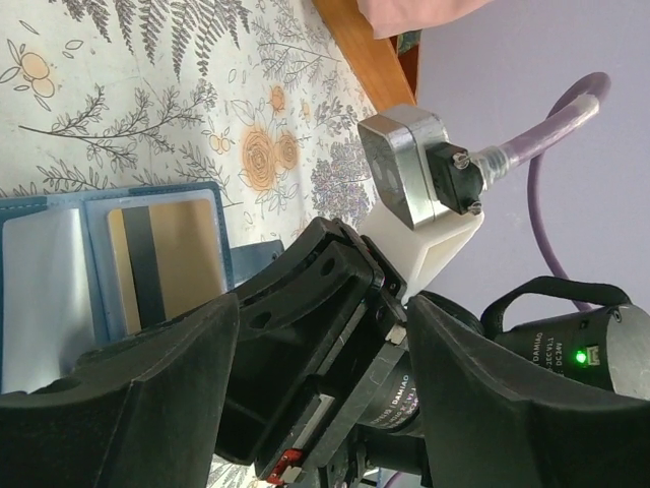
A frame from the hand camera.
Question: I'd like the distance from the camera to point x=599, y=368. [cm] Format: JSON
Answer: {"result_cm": 15.0}

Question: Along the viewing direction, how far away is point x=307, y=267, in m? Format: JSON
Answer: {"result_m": 0.182}

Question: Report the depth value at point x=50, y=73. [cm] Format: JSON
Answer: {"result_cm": 17.3}

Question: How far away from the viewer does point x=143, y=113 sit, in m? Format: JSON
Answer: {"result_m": 0.215}

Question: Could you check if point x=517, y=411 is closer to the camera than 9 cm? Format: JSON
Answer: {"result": true}

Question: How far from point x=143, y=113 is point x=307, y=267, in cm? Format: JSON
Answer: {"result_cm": 11.5}

